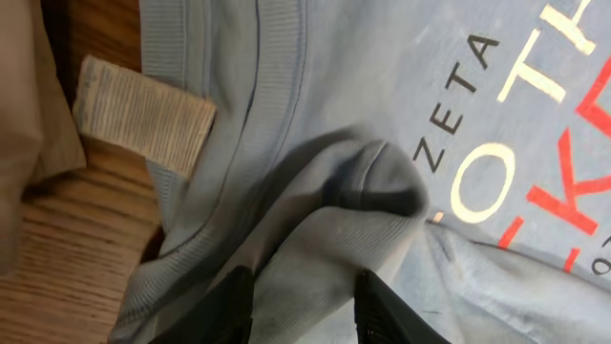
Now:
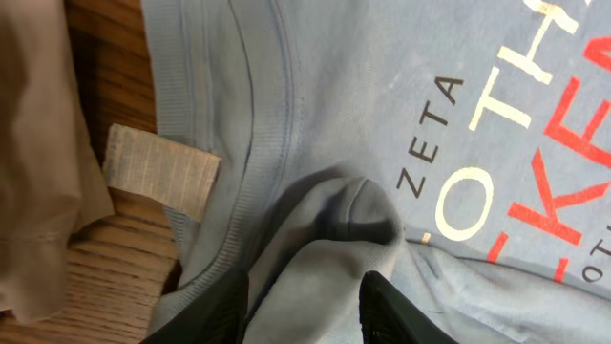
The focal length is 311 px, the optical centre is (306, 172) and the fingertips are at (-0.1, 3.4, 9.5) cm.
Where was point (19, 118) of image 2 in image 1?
out of view
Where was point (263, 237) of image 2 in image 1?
[261, 203]
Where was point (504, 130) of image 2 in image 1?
[535, 103]
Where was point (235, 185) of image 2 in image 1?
[232, 141]
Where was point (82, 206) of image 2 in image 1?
[43, 151]
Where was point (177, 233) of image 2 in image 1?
[160, 193]
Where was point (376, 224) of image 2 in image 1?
[396, 193]
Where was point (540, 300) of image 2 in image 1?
[548, 291]
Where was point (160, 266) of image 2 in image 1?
[140, 230]
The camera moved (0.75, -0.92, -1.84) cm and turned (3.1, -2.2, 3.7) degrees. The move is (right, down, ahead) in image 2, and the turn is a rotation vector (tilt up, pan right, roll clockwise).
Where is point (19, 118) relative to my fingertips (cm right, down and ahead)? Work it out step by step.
Same point in image 1: out of view, so can't triangulate
Estimated depth: about 9.2 cm
Right of the camera = (x - centre x) * depth / focal length = (19 - 306) * 9.2 / 311 = -8.5 cm
Down from the camera = (y - centre y) * depth / focal length = (118 - 172) * 9.2 / 311 = -1.6 cm
Offset = (right, down, depth) - fingertips = (-8.5, -1.6, 9.2) - (-0.1, 3.4, 9.5) = (-8.4, -5.0, -0.3) cm
Between the fingers? no
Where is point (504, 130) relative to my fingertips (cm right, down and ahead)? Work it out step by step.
Same point in image 1: (535, 103)
Lens distortion: small
With the camera's turn undone = (535, 103) rotated by (-3.1, 2.2, -3.7) degrees = (547, 104)
Parallax in x = 547 - 504 = 43 px
Pixels from centre = 547 - 306 = 241 px
Depth = (focal length * move right - pixels from centre * move ahead) / parallax = (311 * 0.75 - 241 * (-1.84)) / 43 = (233.25 - (-443.44)) / 43 = 676.69 / 43 = 15.7 cm
Right of the camera = (x - centre x) * depth / focal length = (504 - 306) * 15.7 / 311 = 10.0 cm
Down from the camera = (y - centre y) * depth / focal length = (130 - 172) * 15.7 / 311 = -2.1 cm
Offset = (right, down, depth) - fingertips = (10.0, -2.1, 15.7) - (-0.1, 3.4, 9.5) = (10.1, -5.5, 6.2) cm
Between the fingers? no
